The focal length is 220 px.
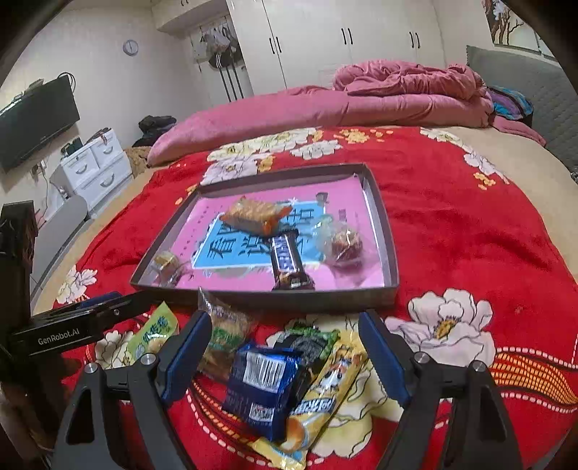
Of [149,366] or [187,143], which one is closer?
[149,366]

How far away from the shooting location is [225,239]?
292 mm

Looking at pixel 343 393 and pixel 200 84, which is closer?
pixel 343 393

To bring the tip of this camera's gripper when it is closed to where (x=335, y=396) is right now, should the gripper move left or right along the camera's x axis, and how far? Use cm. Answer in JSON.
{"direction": "right", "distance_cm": 3.0}

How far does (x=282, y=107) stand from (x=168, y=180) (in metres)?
0.414

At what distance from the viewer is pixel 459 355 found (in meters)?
0.114

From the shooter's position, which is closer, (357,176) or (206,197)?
(357,176)

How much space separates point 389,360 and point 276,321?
0.133 metres

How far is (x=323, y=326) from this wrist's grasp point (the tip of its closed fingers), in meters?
0.064

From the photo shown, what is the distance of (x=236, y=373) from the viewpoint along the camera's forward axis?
142 mm

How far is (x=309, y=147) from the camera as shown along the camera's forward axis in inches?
16.10

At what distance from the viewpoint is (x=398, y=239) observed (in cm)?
22.3

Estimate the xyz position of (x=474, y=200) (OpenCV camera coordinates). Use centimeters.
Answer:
(26.6, -7.5, 22.3)

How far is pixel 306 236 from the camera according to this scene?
0.856 ft

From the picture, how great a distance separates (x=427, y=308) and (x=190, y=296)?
0.223 metres

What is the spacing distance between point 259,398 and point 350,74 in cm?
107.6

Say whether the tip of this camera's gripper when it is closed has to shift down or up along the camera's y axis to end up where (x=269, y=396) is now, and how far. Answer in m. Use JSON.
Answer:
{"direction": "down", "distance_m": 0.049}

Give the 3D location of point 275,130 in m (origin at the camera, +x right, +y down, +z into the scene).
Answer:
(-0.034, -0.360, 0.580)

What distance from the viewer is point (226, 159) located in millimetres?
472

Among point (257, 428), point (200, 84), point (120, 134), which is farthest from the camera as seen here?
point (200, 84)

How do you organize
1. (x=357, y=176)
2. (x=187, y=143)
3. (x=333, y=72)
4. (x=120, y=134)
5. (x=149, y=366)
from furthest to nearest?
1. (x=333, y=72)
2. (x=120, y=134)
3. (x=187, y=143)
4. (x=357, y=176)
5. (x=149, y=366)

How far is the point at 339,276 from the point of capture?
0.210m

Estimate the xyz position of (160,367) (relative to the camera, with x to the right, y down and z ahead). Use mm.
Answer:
(-48, 44, 67)

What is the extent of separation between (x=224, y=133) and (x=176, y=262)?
1.725 ft

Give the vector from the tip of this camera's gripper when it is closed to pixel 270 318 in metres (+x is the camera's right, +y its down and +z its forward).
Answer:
(-0.016, 0.024, 0.072)

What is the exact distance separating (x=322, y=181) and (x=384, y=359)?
0.300 meters

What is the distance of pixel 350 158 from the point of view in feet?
1.165
